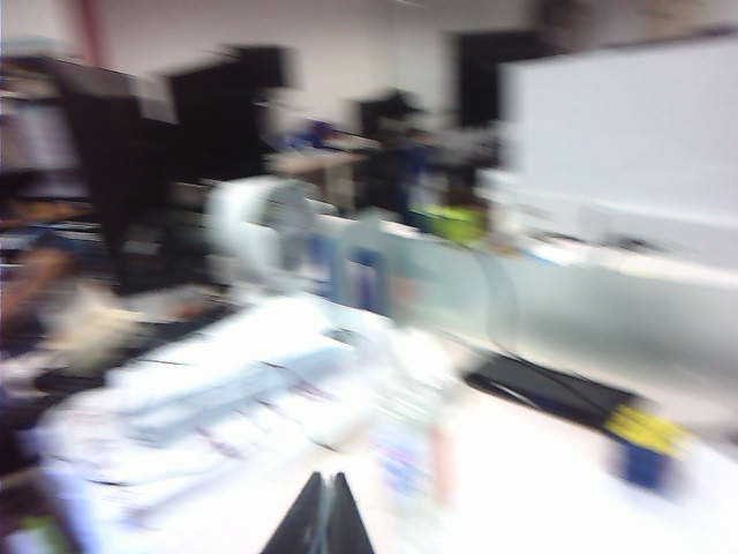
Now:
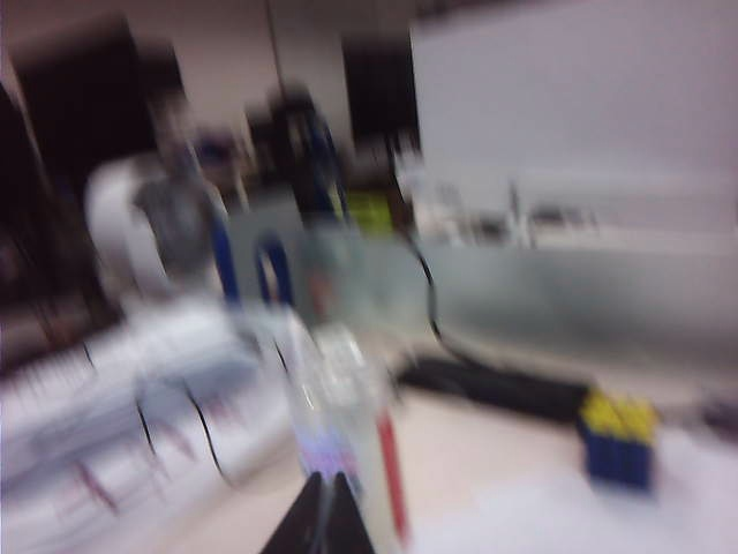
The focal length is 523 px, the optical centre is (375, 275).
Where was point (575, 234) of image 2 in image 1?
[650, 257]
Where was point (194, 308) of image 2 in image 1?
[297, 304]
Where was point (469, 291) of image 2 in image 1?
[541, 306]
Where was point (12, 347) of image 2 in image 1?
[154, 329]
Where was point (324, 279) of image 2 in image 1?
[409, 283]
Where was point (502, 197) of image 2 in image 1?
[581, 215]
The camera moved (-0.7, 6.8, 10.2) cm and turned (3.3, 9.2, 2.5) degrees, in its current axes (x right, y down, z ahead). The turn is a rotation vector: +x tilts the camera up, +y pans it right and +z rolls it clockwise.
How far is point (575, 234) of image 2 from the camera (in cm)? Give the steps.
Same point in image 1: (650, 257)
Lens distortion: small
Corrected for the turn = (650, 257) rotated by (-3.3, -9.2, -2.5) degrees = (550, 278)
Parallax in y = 278 − 234 = 44 px
Pixels from centre = 278 − 275 = 3 px
Depth = (focal length × move down − pixels from centre × move ahead) ÷ parallax = (523 × 6.8 − 3 × 10.2) ÷ 44 = (3556.4 − 30.6) ÷ 44 = 3525.8 ÷ 44 = 80.1 cm
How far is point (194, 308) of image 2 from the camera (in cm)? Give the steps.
Same point in image 1: (297, 304)
Lens distortion: small
Corrected for the turn = (297, 304) rotated by (-3.3, -9.2, -2.5) degrees = (210, 342)
Parallax in y = 342 − 308 = 34 px
Pixels from centre = 342 − 275 = 67 px
Depth = (focal length × move down − pixels from centre × move ahead) ÷ parallax = (523 × 6.8 − 67 × 10.2) ÷ 34 = (3556.4 − 683.4) ÷ 34 = 2873 ÷ 34 = 84.5 cm
